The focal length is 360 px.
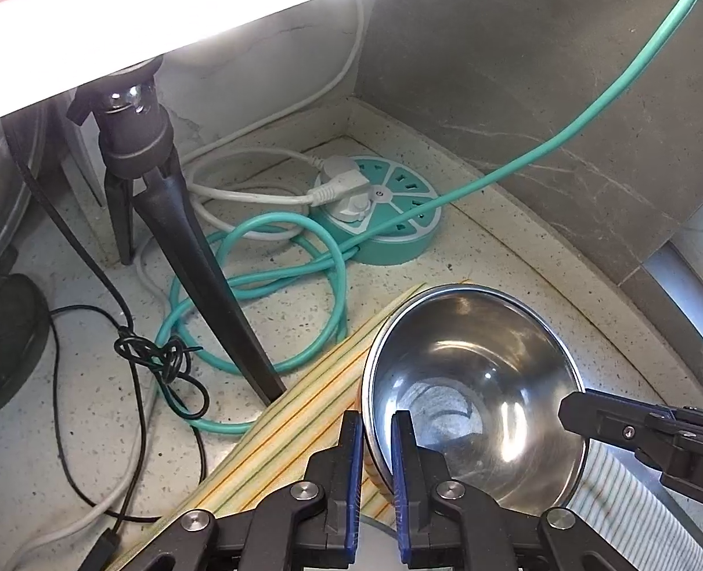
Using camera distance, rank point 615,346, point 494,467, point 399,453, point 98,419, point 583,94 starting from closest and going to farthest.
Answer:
1. point 399,453
2. point 494,467
3. point 98,419
4. point 583,94
5. point 615,346

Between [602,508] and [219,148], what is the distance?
42.8 centimetres

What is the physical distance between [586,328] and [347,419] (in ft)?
1.006

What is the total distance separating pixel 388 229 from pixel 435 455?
215 mm

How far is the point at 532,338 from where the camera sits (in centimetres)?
15.8

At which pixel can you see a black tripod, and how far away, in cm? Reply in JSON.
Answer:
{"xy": [163, 191], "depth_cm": 13.2}

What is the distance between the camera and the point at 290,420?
0.180 m

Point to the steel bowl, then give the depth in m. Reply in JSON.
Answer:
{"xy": [471, 383], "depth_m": 0.164}

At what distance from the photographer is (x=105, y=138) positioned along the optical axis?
10.1 centimetres

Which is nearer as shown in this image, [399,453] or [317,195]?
[399,453]

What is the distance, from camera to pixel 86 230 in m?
0.274

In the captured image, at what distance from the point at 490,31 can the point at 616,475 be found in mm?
380

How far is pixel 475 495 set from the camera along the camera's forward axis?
0.224ft

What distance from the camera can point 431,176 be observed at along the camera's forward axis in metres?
0.363

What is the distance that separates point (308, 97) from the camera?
327mm

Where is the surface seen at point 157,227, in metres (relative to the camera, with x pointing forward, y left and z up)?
(0.136, 0.083, 0.027)

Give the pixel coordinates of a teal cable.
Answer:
[280, 279]

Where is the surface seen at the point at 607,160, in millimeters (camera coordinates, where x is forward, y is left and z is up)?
(230, -210, 113)

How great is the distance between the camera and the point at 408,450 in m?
0.092

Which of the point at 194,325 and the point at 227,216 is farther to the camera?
the point at 227,216
